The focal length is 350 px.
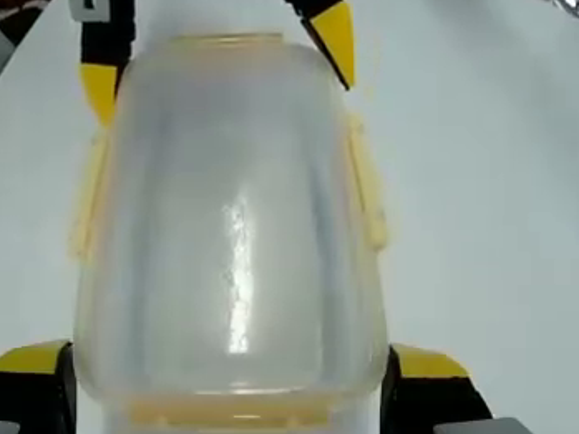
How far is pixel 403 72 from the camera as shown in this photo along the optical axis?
0.284 m

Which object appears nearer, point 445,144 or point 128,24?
point 128,24

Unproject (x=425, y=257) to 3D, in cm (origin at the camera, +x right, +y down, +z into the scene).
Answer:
(8.6, 2.6, 20.8)

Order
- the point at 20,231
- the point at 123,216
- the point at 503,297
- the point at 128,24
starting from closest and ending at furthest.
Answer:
the point at 123,216, the point at 128,24, the point at 20,231, the point at 503,297

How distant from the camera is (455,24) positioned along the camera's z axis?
1.133ft

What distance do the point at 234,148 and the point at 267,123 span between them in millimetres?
18

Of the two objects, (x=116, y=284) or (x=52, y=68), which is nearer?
(x=116, y=284)

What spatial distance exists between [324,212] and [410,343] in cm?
11.1

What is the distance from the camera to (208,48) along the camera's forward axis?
0.155 meters

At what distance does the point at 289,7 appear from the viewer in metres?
0.312

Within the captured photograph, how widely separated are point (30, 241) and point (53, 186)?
42 millimetres

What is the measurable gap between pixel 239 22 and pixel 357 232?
25.9 centimetres

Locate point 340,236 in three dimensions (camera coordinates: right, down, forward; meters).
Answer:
(0.018, 0.007, 0.122)

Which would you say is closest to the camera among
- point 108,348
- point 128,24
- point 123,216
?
point 108,348

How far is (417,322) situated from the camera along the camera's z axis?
0.190m

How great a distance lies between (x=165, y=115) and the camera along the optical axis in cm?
13.6

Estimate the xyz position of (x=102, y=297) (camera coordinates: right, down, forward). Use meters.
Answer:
(-0.062, 0.028, 0.104)

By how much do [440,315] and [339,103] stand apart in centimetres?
13.5

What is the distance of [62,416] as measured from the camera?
6.4cm

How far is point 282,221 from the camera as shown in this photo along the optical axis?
0.394 ft

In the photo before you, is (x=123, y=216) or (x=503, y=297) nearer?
(x=123, y=216)

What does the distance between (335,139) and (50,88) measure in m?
0.253

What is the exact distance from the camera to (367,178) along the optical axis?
0.141 m
